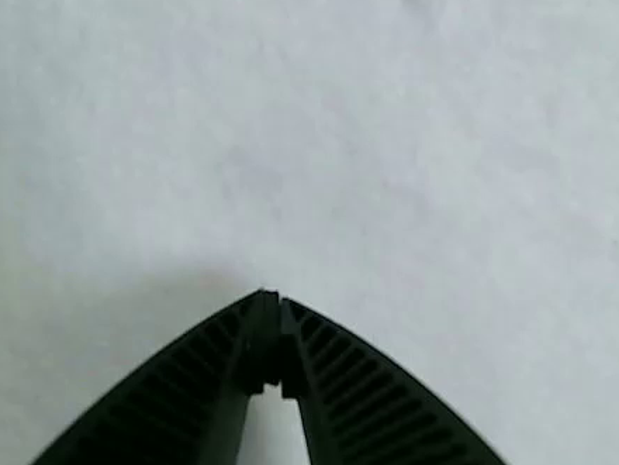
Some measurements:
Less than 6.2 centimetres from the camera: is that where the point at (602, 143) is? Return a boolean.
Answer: False
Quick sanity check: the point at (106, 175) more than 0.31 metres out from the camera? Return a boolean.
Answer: False
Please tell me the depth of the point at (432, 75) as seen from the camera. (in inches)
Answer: 5.8 inches
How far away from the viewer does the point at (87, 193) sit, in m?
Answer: 0.153 metres
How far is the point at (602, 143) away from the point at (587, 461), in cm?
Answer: 6.9 centimetres
